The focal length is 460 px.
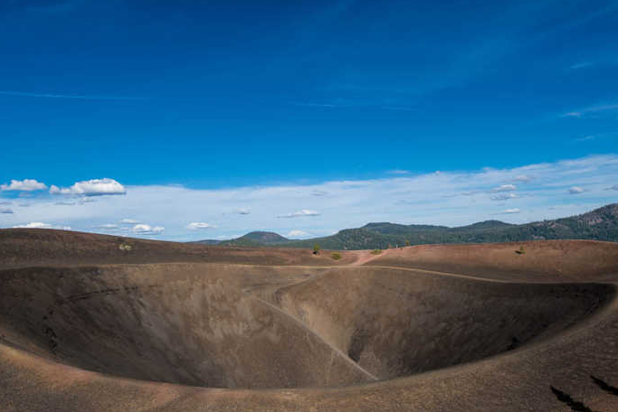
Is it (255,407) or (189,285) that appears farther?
(189,285)

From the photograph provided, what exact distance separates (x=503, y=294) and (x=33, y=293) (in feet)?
208

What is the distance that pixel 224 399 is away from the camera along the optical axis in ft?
120

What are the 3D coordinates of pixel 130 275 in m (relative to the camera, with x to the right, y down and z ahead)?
(-28.70, 10.87, 72.68)

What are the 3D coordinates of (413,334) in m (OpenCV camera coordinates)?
(14.60, 18.22, 69.34)

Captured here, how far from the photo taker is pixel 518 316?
60.5 meters

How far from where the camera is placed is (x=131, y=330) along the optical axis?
198 feet

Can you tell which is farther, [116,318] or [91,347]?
[116,318]

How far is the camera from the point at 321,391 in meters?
38.5

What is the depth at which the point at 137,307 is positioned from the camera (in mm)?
65713

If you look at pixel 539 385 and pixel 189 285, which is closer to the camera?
pixel 539 385

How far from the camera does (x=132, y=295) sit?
67.8m

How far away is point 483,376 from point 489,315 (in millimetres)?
25950

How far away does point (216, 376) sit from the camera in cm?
5813

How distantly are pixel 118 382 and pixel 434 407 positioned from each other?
24899mm

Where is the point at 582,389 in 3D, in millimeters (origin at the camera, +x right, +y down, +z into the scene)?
(19941, 13350, 36843)

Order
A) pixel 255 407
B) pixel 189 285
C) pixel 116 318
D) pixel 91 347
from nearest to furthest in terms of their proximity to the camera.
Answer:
1. pixel 255 407
2. pixel 91 347
3. pixel 116 318
4. pixel 189 285

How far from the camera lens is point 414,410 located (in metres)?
36.1

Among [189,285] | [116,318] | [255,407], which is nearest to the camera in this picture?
[255,407]

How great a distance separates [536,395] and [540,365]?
4.55 meters

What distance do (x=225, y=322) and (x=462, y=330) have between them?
32907 mm

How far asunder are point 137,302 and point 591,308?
5720 centimetres

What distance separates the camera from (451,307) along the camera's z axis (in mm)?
69933
